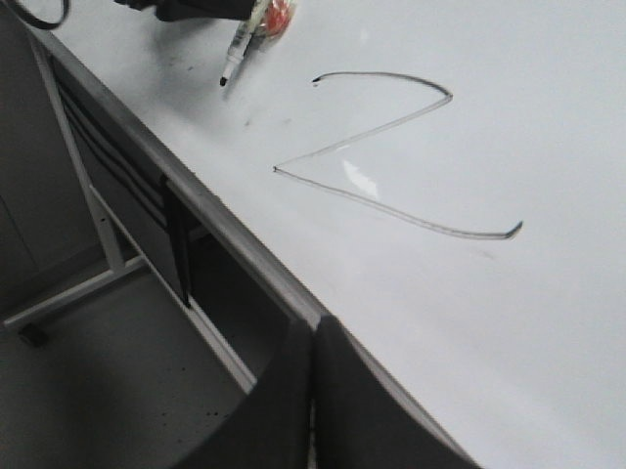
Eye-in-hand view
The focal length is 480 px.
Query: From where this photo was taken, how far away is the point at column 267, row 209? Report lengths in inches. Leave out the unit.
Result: 15.5
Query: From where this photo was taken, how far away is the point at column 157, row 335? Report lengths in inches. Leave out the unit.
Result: 52.4
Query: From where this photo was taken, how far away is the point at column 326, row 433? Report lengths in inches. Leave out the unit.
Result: 3.4
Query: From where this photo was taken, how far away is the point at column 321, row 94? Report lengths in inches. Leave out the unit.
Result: 14.9
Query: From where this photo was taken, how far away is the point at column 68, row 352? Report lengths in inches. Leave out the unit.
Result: 51.0
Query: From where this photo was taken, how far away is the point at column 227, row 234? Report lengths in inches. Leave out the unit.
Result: 16.1
